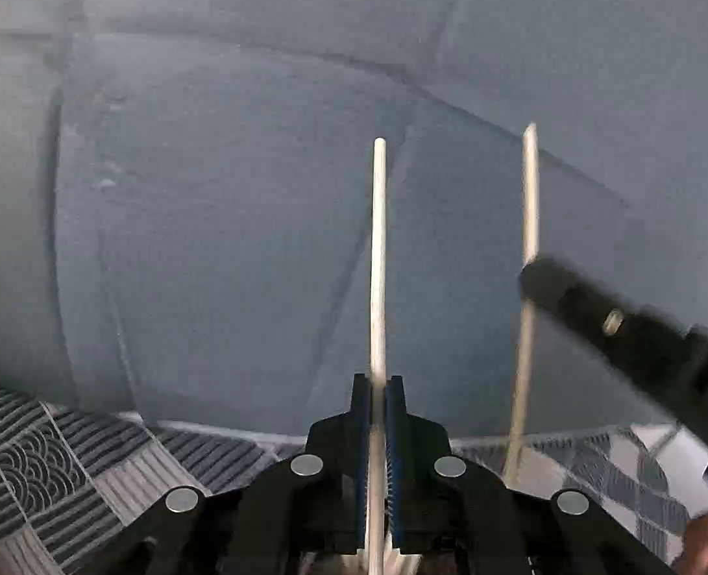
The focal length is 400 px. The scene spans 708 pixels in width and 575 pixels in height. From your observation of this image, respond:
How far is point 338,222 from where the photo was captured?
0.23 metres

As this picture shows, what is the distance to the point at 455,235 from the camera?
0.25 meters

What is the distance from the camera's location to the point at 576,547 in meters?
0.05

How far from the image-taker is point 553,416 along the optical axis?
43.6 cm

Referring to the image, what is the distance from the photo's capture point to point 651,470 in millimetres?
474

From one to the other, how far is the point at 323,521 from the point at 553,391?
405 mm

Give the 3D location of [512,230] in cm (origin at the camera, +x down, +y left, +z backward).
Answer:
(-4.0, -10.9, -25.7)

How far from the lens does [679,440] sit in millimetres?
635

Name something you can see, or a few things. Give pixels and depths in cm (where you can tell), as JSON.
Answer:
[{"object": "blue checked tablecloth", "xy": [51, 464], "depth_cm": 23.9}, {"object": "grey-blue backdrop", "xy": [311, 126], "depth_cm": 19.8}, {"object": "pale chopstick", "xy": [379, 269]}]

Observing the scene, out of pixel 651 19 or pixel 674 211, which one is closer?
pixel 651 19

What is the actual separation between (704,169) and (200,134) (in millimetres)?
415

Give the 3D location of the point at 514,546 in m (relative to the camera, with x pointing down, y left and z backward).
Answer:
(0.045, -0.027, -0.054)

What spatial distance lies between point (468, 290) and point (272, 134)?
0.17m

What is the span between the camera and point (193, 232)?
22.3 centimetres

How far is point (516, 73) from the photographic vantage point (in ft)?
0.64

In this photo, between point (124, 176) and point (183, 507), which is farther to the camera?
point (124, 176)

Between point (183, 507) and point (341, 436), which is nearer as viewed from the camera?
point (183, 507)

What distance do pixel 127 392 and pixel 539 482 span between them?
1.506 feet
